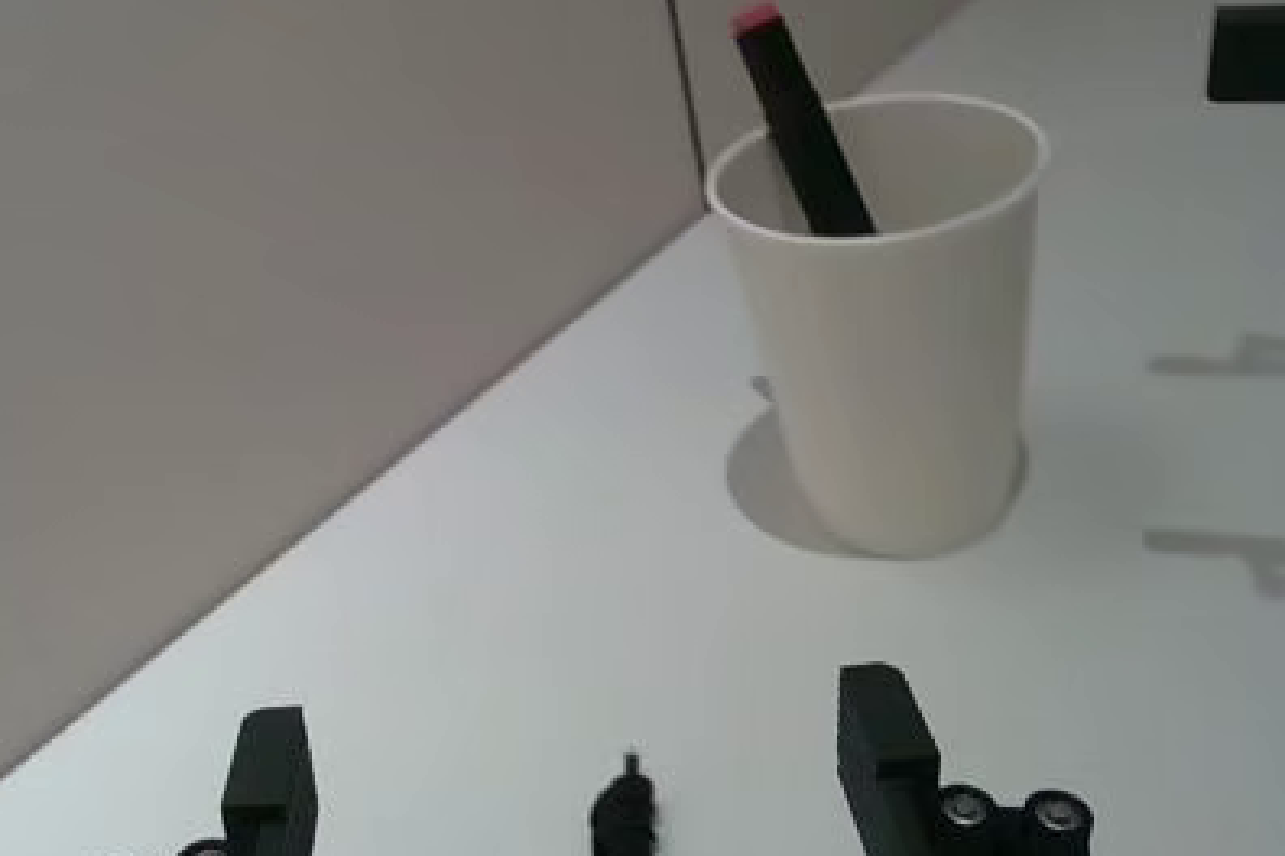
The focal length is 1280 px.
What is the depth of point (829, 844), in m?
0.293
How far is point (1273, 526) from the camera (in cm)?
35.5
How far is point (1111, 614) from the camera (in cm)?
33.8
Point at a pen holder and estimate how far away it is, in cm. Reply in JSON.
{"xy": [890, 332], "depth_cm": 32.0}
